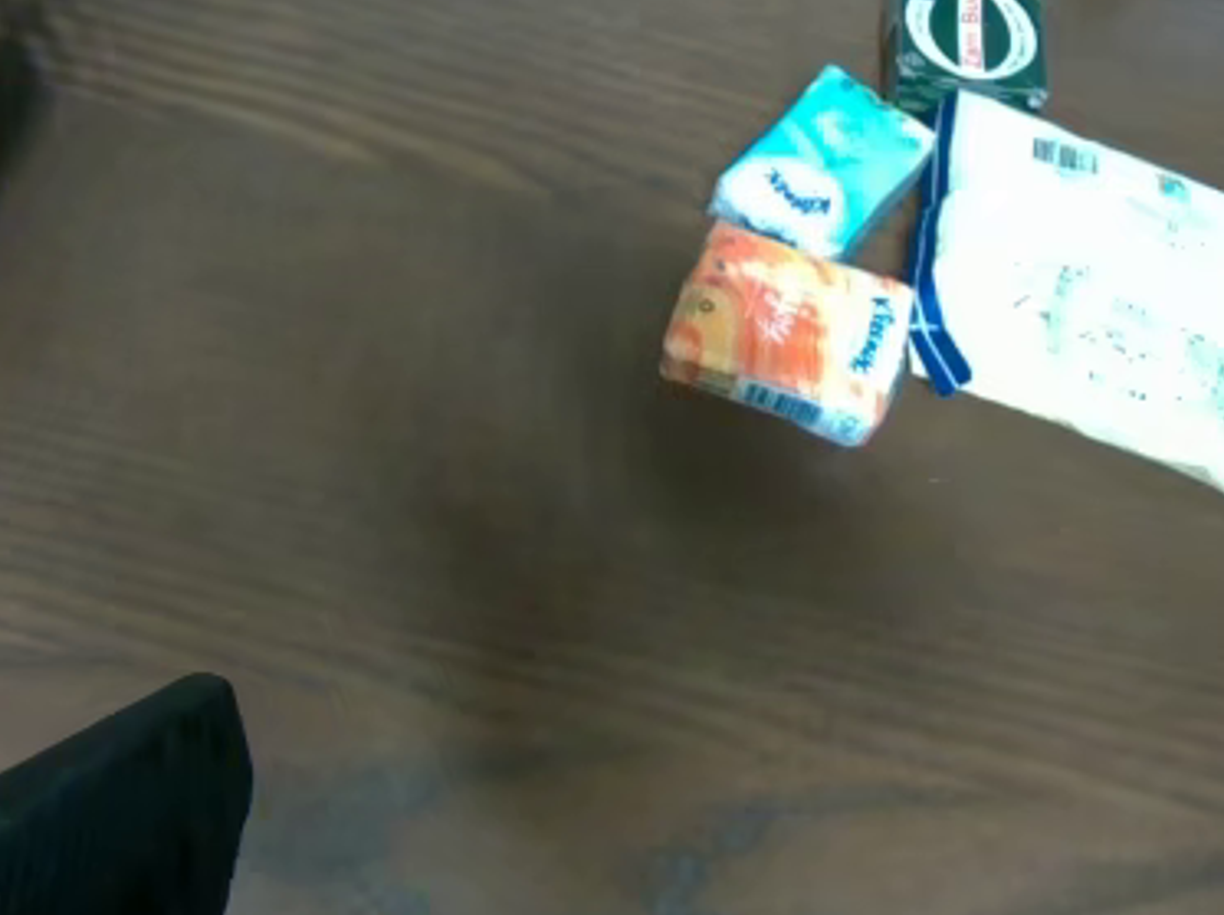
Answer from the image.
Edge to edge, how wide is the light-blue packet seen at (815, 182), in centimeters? Close to 4.9cm.
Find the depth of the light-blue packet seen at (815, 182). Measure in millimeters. That's 370mm.
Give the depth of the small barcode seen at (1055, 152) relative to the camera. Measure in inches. 15.1in or so.
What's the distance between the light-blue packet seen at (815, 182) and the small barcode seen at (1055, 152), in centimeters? About 8.9cm apart.
